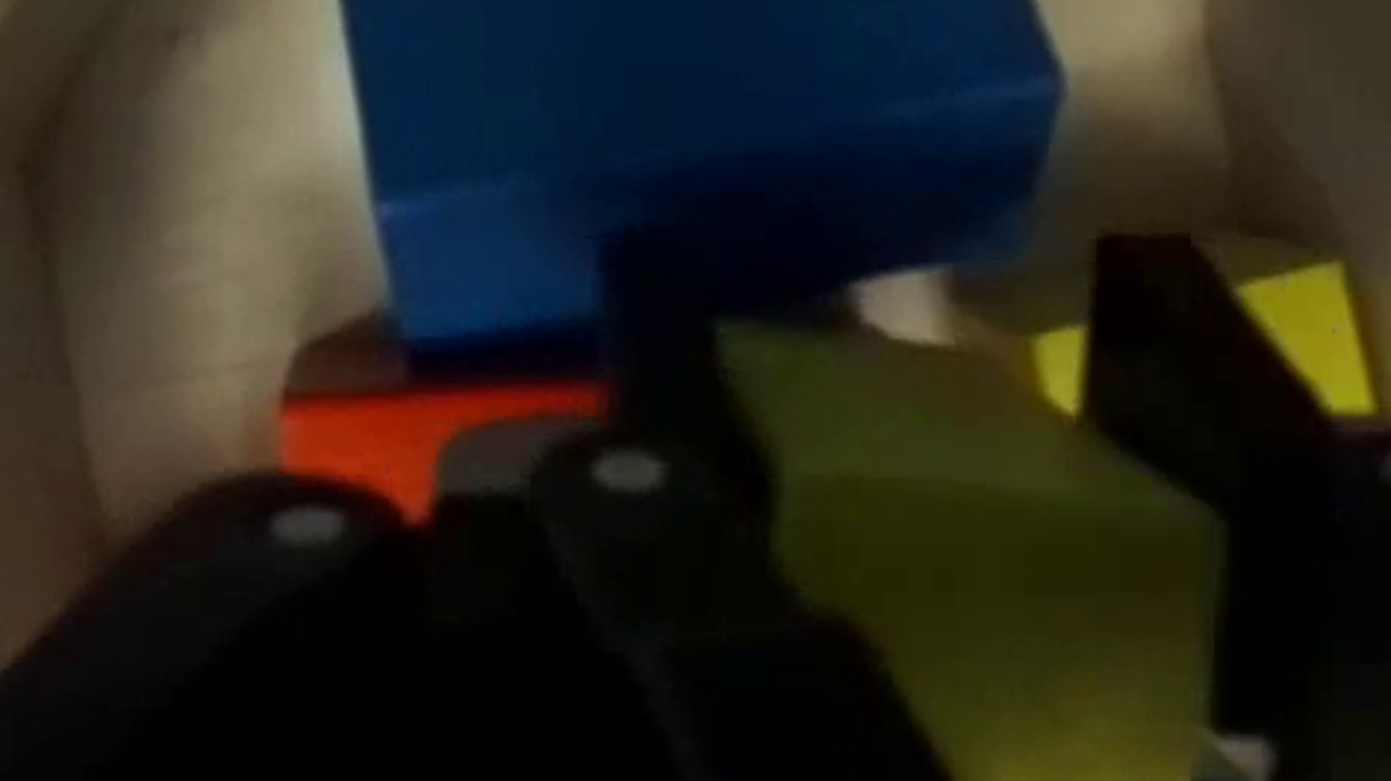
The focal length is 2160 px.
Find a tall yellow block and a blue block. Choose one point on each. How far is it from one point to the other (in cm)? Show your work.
Tall yellow block: pixel (1012, 579), depth ≈ 13.7 cm
Blue block: pixel (694, 60), depth ≈ 18.8 cm
Gap in the image plane ≈ 3.8 cm
Depth gap = 18.8 − 13.7 = 5.1 cm
Distance = √(gap in the image plane² + depth gap²) = √(3.8² + 5.1²) = 6.4 cm
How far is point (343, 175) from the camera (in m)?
0.23
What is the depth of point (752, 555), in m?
0.12
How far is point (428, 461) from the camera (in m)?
0.20
